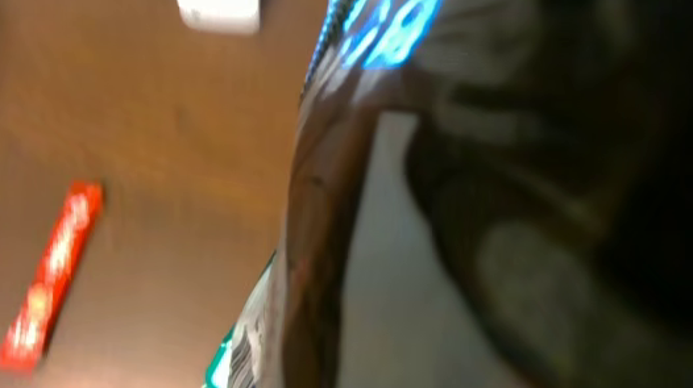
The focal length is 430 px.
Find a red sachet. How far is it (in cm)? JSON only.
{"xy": [29, 330], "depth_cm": 37.5}
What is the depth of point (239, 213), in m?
0.440
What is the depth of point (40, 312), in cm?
38.1
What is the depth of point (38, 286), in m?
0.389
